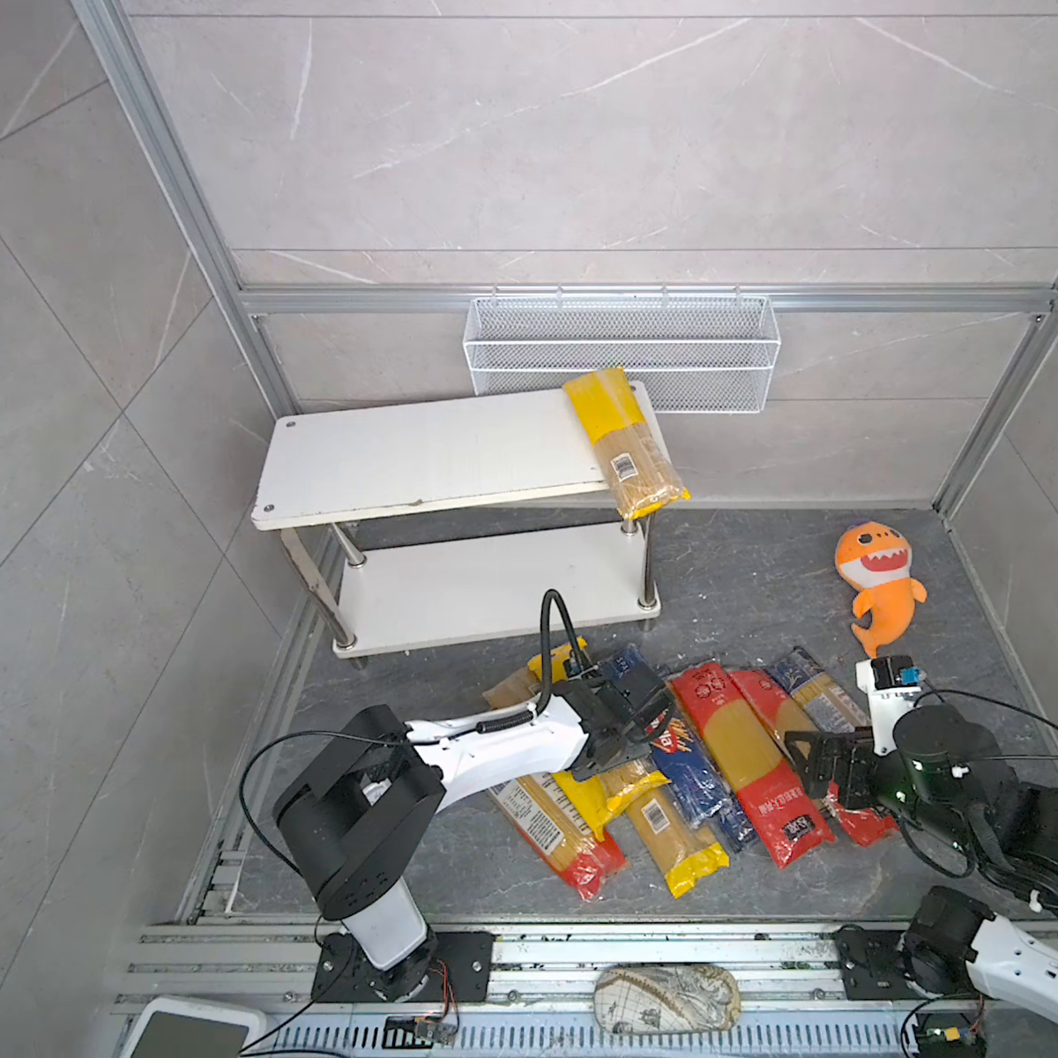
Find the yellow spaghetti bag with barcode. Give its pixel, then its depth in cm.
(640, 479), 73.0 cm
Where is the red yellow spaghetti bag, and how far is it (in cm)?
(784, 812), 80.7 cm
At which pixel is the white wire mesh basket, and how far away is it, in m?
(721, 366), 0.899 m
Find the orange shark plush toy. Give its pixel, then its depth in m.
(874, 558), 1.046 m
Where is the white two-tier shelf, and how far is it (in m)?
(449, 525), 1.210 m
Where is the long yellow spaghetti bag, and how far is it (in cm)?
(685, 853), 80.8 cm
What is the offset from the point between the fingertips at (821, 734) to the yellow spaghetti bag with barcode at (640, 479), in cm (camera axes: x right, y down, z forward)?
-20.0, -28.6, 1.6
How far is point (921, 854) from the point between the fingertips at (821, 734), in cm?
14.9
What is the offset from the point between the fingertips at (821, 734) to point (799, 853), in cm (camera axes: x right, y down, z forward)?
-0.3, 16.4, 7.2
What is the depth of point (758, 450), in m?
1.183
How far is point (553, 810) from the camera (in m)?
0.833
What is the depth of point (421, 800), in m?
0.444
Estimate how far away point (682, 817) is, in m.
0.820
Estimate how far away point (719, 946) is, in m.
0.767
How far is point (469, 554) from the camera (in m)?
1.071
